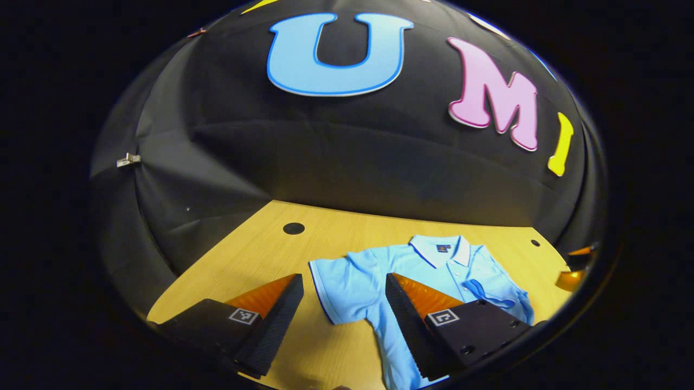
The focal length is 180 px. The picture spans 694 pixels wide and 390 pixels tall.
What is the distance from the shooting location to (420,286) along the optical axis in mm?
113

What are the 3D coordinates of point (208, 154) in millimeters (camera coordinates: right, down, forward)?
(-393, -145, 366)

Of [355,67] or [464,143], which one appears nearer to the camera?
[355,67]

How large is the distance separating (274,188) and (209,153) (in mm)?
241

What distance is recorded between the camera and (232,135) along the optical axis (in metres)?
0.346

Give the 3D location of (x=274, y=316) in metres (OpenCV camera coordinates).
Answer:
(-0.043, 0.080, 0.074)

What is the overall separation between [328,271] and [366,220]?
0.218m

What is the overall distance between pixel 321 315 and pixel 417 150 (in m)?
0.400

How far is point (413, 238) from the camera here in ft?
1.332

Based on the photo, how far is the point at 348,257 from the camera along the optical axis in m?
0.329

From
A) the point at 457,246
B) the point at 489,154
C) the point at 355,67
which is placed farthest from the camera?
the point at 457,246

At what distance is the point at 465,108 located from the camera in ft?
0.856

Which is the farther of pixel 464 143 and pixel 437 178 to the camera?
pixel 437 178

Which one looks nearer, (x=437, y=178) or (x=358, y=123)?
(x=358, y=123)

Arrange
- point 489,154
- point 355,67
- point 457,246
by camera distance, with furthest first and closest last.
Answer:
point 457,246 > point 489,154 > point 355,67

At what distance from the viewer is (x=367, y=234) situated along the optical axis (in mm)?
412

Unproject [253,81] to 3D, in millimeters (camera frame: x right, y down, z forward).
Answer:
(-213, -308, 268)

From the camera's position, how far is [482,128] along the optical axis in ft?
0.909

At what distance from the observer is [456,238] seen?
1.321ft

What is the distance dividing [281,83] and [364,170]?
0.301 metres

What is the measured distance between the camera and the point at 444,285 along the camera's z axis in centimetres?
25.7

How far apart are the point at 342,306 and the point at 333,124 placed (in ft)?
1.252

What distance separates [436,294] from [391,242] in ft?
0.998
